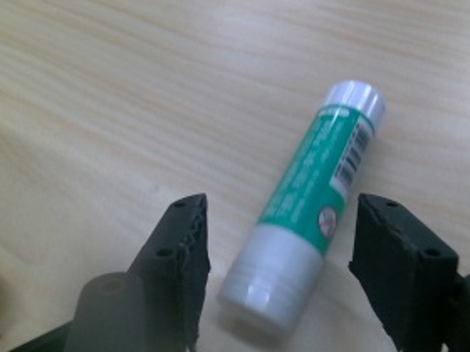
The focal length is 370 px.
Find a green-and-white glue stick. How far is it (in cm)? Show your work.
Position in the image: (308, 208)
Edge pixels: (275, 189), (338, 218)
Apparent size = √((338 − 275)² + (218 − 189)²) = 69 px
Real size ≈ 2.3 cm
Distance from the camera = focal length × real size ÷ apparent size = 370 × 2.3 ÷ 69 = 12.3 cm
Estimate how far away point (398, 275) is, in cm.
7.7
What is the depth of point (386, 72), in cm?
18.1
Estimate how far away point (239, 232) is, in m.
0.14
